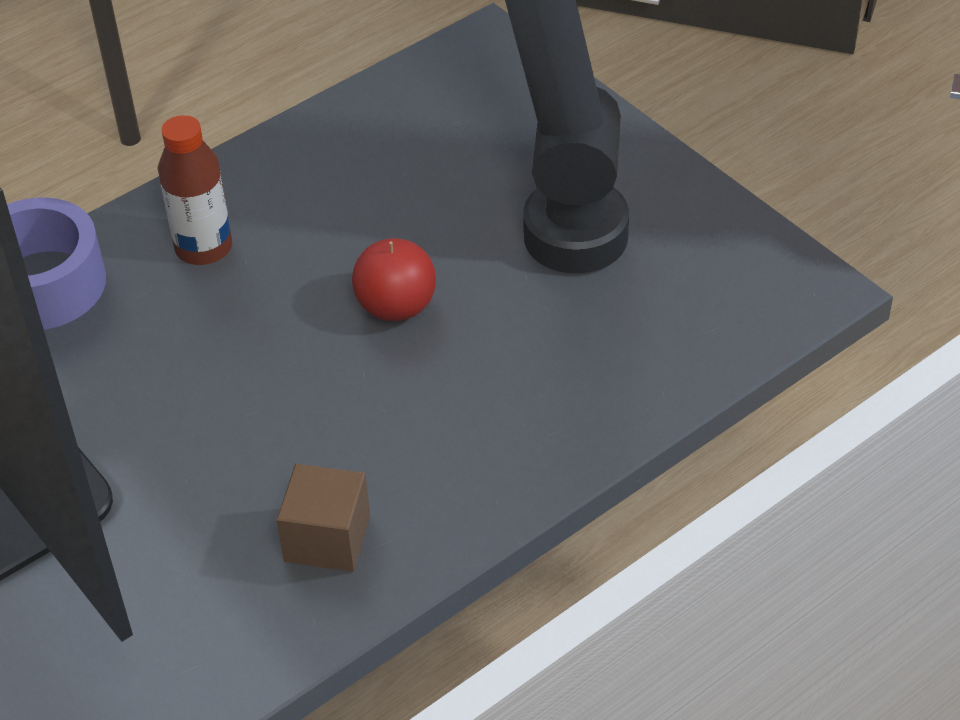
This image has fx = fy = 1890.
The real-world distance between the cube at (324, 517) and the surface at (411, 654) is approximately seventy-three centimetres.
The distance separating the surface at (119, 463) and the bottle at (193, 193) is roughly twenty-three centimetres.
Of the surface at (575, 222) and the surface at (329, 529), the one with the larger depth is the surface at (575, 222).
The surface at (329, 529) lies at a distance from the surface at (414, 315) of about twenty-four centimetres.
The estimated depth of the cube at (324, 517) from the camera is one hundred twenty-nine centimetres.
